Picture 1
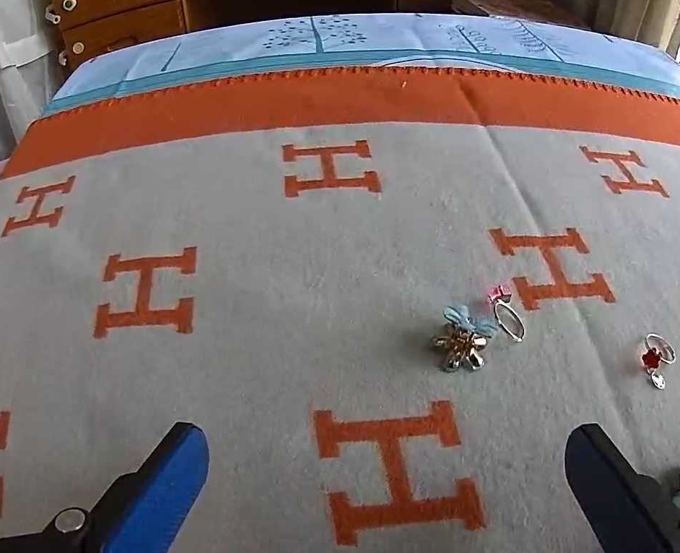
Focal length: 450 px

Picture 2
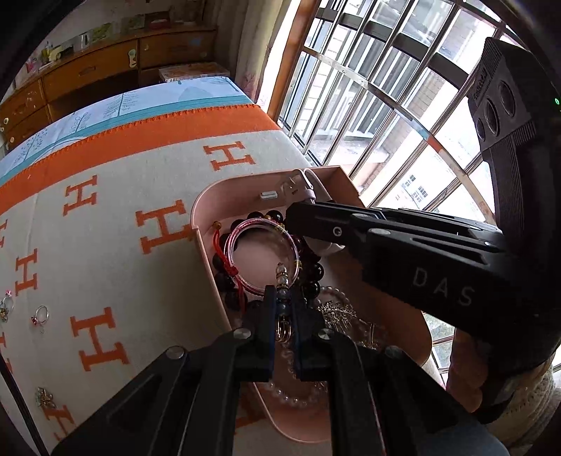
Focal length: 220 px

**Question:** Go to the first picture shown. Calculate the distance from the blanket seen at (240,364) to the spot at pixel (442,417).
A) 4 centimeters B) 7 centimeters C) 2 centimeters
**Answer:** B

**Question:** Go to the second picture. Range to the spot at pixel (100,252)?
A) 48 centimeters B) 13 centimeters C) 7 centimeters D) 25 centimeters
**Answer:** B

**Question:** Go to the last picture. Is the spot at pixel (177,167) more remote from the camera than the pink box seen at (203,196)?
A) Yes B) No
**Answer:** A

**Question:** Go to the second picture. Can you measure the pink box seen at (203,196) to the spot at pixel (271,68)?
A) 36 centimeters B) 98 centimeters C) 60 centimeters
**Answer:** C

